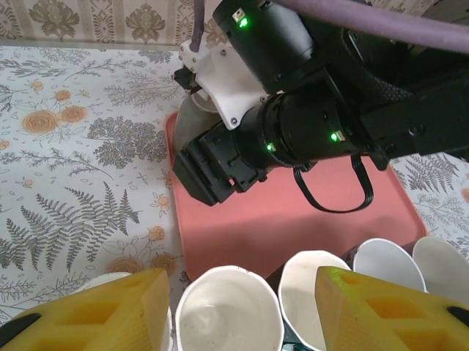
Prompt: hand left of the white mug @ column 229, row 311?
Response: no

Prompt: Give the sideways direction in the photo in which the tray @ column 254, row 230 must be moved to align with the gripper.
Response: left

